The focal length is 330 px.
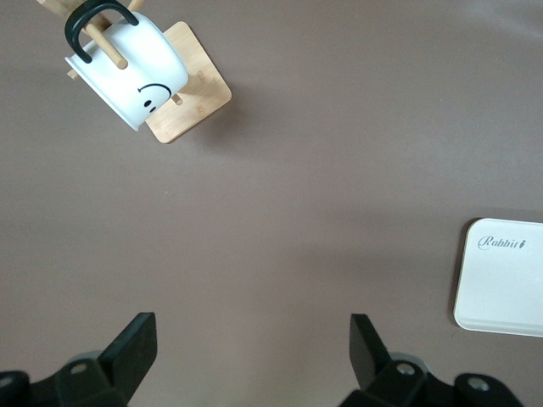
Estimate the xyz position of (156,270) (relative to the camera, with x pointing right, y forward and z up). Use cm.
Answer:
(-23.1, 64.4, -12.5)

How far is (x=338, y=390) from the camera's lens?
666 mm

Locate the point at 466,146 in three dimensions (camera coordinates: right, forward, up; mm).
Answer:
(353, 600, 112)

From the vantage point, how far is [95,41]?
0.284 m

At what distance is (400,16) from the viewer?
0.574 metres

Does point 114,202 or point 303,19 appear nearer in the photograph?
point 303,19

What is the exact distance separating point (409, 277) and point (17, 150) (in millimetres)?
790

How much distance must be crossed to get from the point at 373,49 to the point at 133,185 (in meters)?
0.508

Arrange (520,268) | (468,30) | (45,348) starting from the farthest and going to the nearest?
(45,348), (520,268), (468,30)

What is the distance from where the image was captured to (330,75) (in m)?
0.591

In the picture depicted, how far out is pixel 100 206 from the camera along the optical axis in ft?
2.071

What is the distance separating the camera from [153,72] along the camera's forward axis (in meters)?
0.326

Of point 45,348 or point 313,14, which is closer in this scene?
point 313,14

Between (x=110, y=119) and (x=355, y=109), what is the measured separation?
1.493 ft

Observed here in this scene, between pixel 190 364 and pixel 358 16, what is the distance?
0.737m

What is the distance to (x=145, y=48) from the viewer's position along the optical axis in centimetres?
31.8

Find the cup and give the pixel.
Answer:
(128, 73)

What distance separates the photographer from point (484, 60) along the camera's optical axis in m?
0.579
